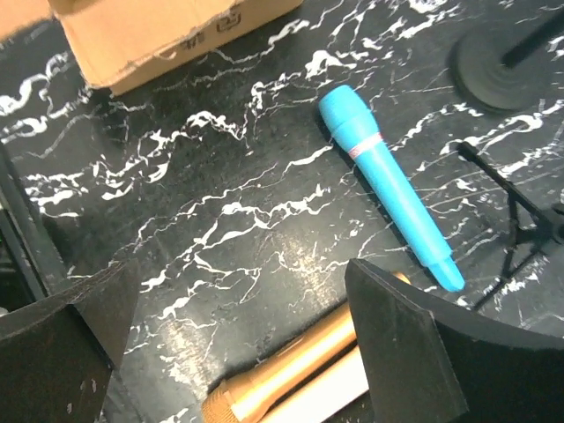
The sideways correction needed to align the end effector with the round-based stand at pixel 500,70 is 287 mm to the right.
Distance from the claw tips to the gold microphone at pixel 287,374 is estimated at 245 mm.
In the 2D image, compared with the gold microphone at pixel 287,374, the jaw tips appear higher.
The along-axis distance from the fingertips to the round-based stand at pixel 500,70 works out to 297 mm.
